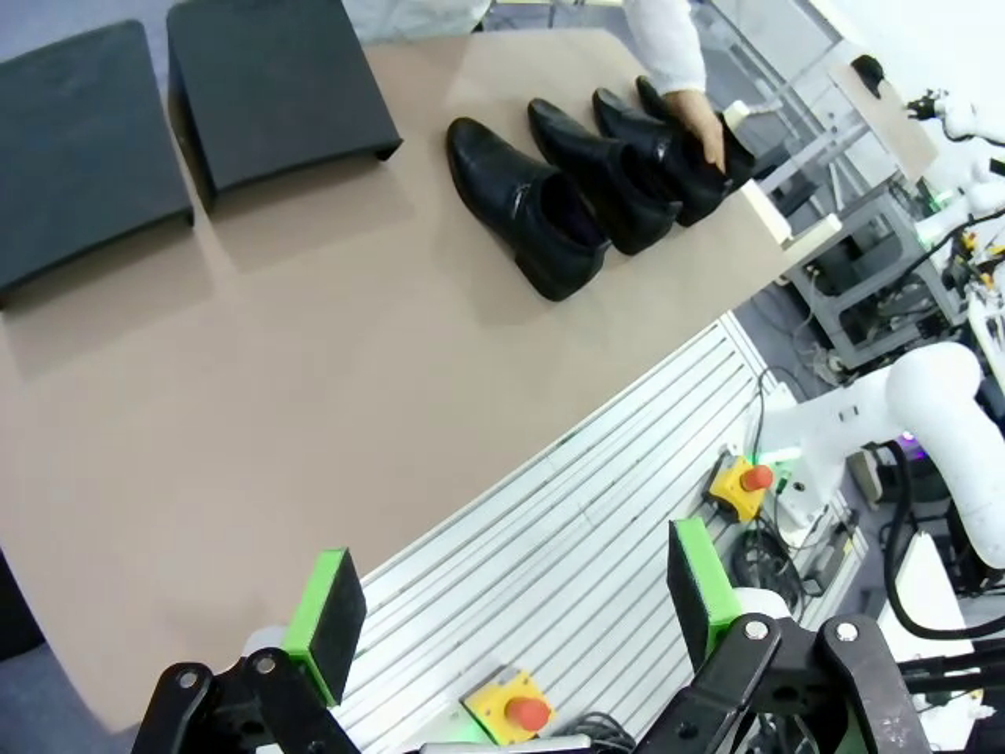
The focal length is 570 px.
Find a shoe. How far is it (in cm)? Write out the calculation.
Pixel: (518, 195)
Opposite edges: (490, 227), (558, 171)
Size in pixels = √((558 - 490)² + (227 - 171)²) = 88 px
Real size ≈ 10.2 cm
Depth = focal length · real size / size in pixels = 570 · 10.2 / 88 = 66.1 cm
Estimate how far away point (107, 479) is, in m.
0.402
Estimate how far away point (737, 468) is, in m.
0.823
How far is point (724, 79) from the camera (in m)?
3.208
